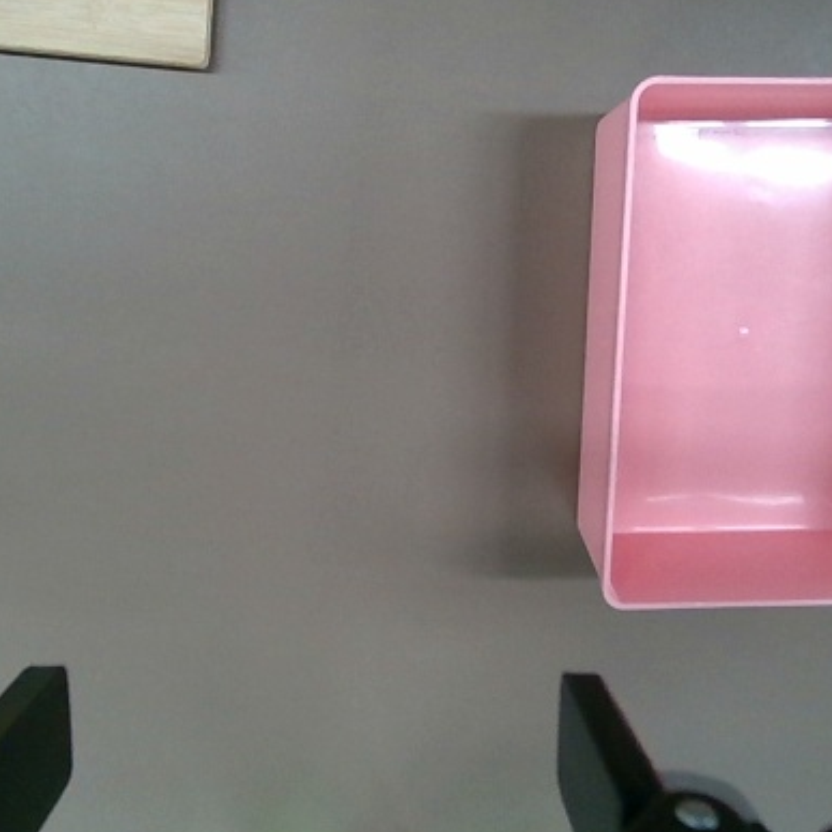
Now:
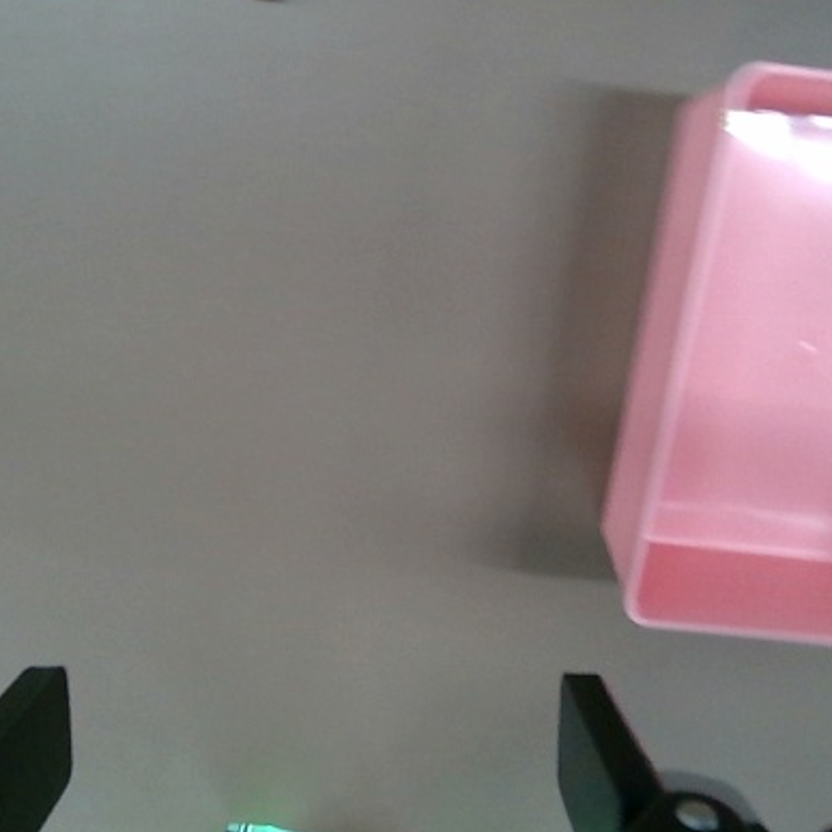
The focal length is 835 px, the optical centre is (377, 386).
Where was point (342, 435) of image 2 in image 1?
[320, 467]
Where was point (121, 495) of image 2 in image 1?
[116, 550]
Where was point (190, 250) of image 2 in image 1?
[156, 309]
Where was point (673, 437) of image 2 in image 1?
[632, 431]
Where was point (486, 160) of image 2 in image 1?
[422, 194]
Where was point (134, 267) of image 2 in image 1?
[105, 331]
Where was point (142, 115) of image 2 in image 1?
[99, 189]
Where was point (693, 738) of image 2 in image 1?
[694, 722]
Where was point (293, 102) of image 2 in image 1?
[237, 161]
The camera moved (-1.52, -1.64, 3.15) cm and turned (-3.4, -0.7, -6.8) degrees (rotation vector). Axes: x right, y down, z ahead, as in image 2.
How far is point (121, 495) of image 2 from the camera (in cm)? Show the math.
Same point in image 1: (116, 550)
Lens distortion: small
Without the rotation = (116, 550) rotated by (3.4, 0.7, 6.8) degrees = (115, 468)
Parallax in y = 468 − 495 = -27 px
Pixels from centre = 468 − 386 = 82 px
Depth = (focal length × move down − pixels from centre × move ahead) / parallax = (835 × (-1.64) − 82 × 3.15) / (-27) = (-1369.4 − 258.3) / (-27) = -1627.7 / (-27) = 60.3 cm
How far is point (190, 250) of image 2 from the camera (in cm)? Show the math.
Same point in image 1: (156, 309)
Lens distortion: small
Without the rotation = (156, 309) rotated by (3.4, 0.7, 6.8) degrees = (179, 234)
Parallax in y = 234 − 250 = -16 px
Pixels from centre = 234 − 386 = -152 px
Depth = (focal length × move down − pixels from centre × move ahead) / parallax = (835 × (-1.64) − (-152) × 3.15) / (-16) = (-1369.4 − (-478.8)) / (-16) = -890.6 / (-16) = 55.7 cm
